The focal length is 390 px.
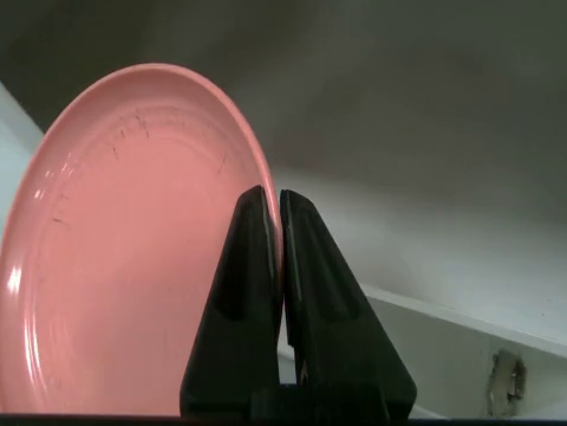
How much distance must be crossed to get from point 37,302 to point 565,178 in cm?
36.9

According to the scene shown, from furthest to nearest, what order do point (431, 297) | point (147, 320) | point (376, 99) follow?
point (376, 99) → point (431, 297) → point (147, 320)

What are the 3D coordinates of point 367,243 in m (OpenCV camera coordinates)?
(0.063, 0.023, 0.302)

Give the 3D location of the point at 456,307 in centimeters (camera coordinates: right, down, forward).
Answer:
(11.3, 6.2, 26.6)

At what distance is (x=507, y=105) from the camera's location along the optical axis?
36.9cm

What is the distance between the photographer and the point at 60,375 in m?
0.169

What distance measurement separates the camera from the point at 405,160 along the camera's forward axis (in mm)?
346

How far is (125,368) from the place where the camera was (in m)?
0.155

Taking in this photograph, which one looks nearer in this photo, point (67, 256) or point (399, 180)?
point (67, 256)

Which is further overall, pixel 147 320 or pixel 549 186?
pixel 549 186

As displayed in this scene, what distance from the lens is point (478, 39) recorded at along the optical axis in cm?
43.0

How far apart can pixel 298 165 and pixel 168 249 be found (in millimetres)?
221

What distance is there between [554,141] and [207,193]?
0.319m

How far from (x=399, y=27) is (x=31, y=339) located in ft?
1.549

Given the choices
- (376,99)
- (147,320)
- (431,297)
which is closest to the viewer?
(147,320)

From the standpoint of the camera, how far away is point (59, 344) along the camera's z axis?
173mm

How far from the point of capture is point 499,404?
39.9 centimetres

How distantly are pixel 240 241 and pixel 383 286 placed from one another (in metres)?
0.201

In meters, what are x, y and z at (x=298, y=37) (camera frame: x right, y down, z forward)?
(0.017, -0.216, 0.479)

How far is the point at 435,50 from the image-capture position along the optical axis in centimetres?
42.9

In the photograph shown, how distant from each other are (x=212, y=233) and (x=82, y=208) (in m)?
0.080

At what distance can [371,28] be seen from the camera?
467 mm

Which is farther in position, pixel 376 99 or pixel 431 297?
pixel 376 99
